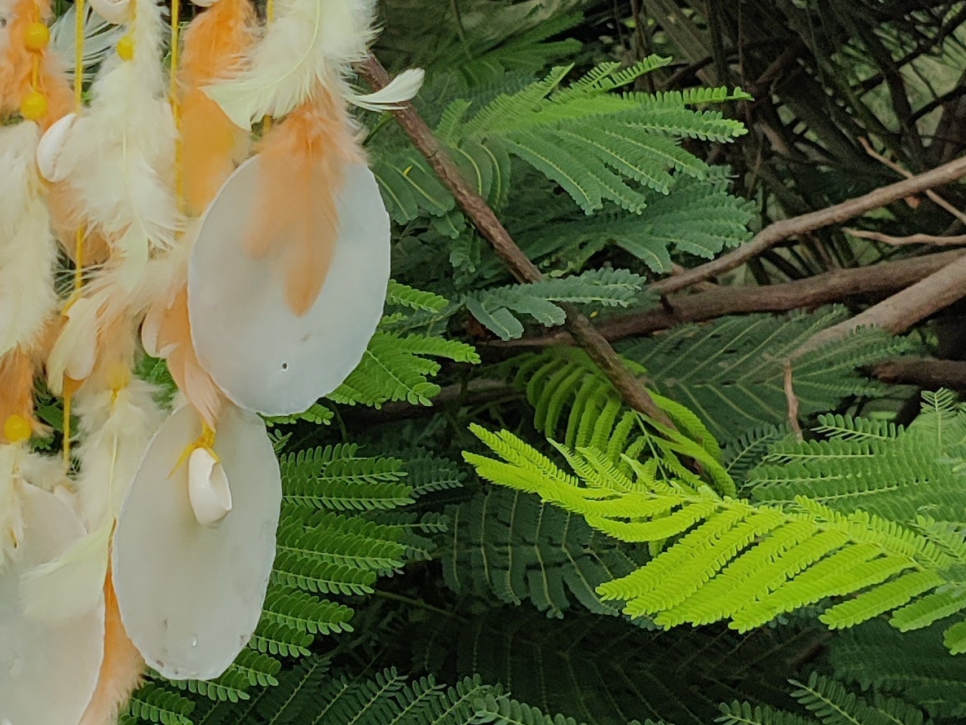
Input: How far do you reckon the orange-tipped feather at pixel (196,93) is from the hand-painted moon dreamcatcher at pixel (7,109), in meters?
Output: About 0.06 m.
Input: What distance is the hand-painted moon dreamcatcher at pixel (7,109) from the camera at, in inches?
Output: About 29 in.
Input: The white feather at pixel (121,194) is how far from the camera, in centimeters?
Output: About 71 cm.
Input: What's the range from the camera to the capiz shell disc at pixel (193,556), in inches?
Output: About 27 in.
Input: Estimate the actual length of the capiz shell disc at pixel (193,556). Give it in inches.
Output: About 3 in.
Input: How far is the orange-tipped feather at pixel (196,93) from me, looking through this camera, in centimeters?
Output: About 72 cm.
